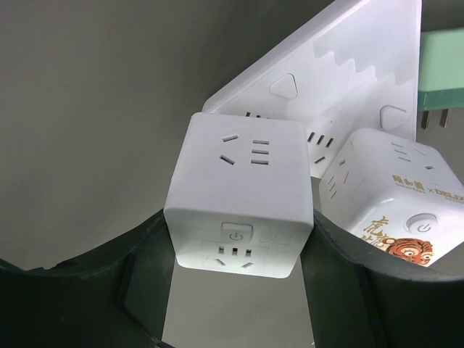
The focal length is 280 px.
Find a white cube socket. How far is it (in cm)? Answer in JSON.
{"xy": [239, 206], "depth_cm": 11.0}
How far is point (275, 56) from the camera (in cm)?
14.9
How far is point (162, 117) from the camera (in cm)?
20.7
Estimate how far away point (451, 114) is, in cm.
20.3
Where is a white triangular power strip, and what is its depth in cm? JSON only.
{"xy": [342, 76], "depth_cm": 14.8}
